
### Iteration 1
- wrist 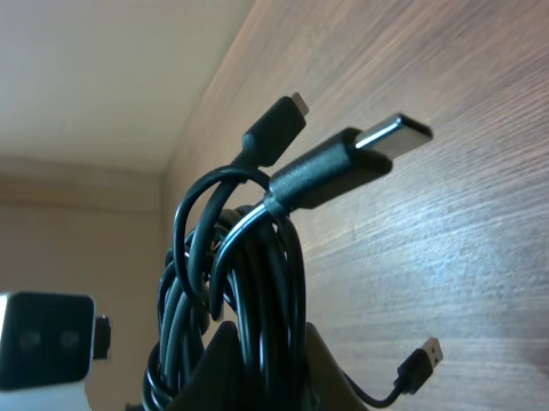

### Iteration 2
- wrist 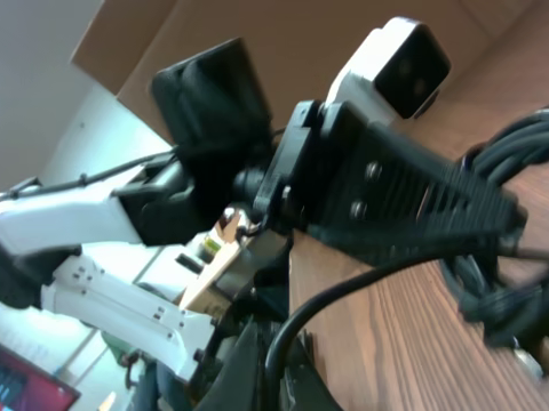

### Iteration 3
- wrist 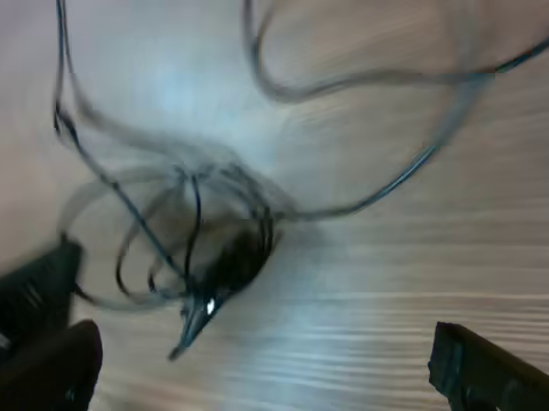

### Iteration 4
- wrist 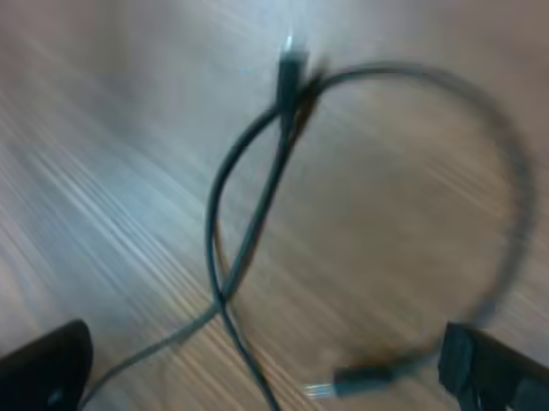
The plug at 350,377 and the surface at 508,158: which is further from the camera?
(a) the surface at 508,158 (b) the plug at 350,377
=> b
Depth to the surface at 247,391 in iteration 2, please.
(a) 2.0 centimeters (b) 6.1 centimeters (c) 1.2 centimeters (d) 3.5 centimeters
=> b
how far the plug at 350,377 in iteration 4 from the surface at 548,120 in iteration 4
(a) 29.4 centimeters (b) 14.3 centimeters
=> b
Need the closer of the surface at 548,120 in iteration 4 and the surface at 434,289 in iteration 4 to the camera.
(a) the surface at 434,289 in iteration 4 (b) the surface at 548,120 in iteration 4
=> b
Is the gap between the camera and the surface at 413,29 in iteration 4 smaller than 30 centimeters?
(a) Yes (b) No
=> a
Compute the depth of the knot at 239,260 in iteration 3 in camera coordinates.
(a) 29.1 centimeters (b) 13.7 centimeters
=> a
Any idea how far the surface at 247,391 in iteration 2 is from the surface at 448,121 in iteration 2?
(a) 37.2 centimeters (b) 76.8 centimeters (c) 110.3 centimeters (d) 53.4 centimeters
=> b
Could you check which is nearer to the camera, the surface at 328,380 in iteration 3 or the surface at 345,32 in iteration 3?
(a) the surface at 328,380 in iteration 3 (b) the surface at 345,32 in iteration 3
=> b
